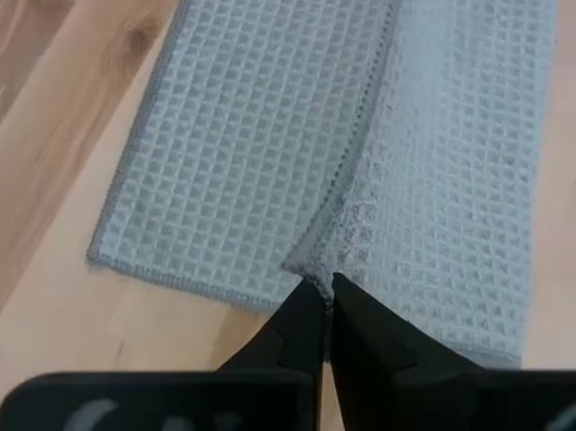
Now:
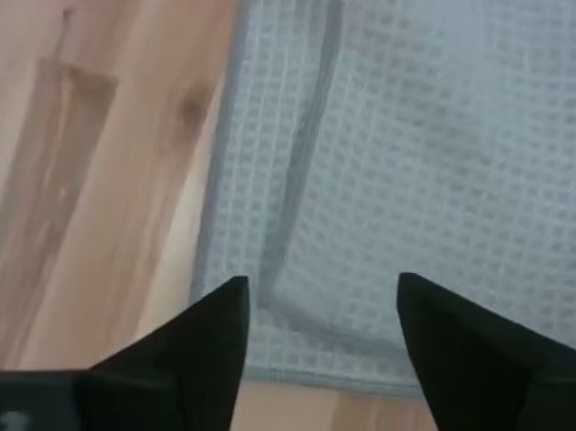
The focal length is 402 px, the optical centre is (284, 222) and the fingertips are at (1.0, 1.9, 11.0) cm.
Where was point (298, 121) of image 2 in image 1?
[231, 62]
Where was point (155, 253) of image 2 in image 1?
[80, 161]
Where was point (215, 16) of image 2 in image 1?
out of view
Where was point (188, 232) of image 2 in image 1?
[114, 149]
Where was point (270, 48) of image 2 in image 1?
out of view
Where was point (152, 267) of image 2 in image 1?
[75, 173]
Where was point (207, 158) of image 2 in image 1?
[144, 83]
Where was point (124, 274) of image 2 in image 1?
[46, 175]
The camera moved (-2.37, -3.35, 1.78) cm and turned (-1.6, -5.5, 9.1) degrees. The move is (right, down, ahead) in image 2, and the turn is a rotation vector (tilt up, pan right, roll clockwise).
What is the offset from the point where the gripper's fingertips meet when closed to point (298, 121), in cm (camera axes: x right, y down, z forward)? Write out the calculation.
Match in image 1: (231, 62)
Lens distortion: small
Without the rotation = (231, 62) rotated by (1.6, 5.5, -9.1) degrees = (244, 58)
Parallax in y = 58 - 121 = -63 px
Pixels from centre = 58 - 222 = -164 px
Depth = (focal length * move down - pixels from centre * move ahead) / parallax = (402 * (-3.35) - (-164) * 1.78) / (-63) = (-1346.7 - (-291.92)) / (-63) = -1054.78 / (-63) = 16.7 cm
Right of the camera = (x - centre x) * depth / focal length = (298 - 284) * 16.7 / 402 = 0.6 cm
Down from the camera = (y - centre y) * depth / focal length = (121 - 222) * 16.7 / 402 = -4.2 cm
From the fingertips = (right, down, depth) - fingertips = (0.6, -4.2, 16.7) - (1.0, 1.9, 11.0) = (-0.4, -6.1, 5.7) cm
Would the fingertips close on that exact spot? no
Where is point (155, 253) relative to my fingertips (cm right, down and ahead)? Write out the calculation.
Match in image 1: (80, 161)
Lens distortion: small
Without the rotation = (80, 161) rotated by (1.6, 5.5, -9.1) degrees = (118, 181)
Parallax in y = 181 - 253 = -72 px
Pixels from centre = 181 - 222 = -41 px
Depth = (focal length * move down - pixels from centre * move ahead) / parallax = (402 * (-3.35) - (-41) * 1.78) / (-72) = (-1346.7 - (-72.98)) / (-72) = -1273.72 / (-72) = 17.7 cm
Right of the camera = (x - centre x) * depth / focal length = (155 - 284) * 17.7 / 402 = -5.7 cm
Down from the camera = (y - centre y) * depth / focal length = (253 - 222) * 17.7 / 402 = 1.4 cm
From the fingertips = (right, down, depth) - fingertips = (-5.7, 1.4, 17.7) - (1.0, 1.9, 11.0) = (-6.7, -0.5, 6.7) cm
Would the fingertips close on that exact spot? no
